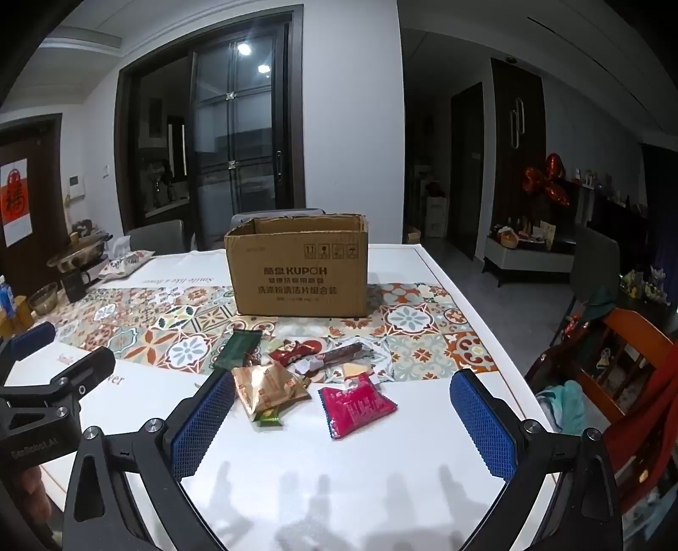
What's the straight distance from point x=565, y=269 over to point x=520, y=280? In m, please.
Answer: 0.591 m.
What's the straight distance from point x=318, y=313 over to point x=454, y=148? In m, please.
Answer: 3.466 m.
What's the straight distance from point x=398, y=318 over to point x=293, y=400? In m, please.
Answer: 0.231 m.
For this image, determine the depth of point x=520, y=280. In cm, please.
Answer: 222.3 cm.
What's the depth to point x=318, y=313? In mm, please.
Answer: 440 mm.
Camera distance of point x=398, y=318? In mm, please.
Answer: 439 mm.
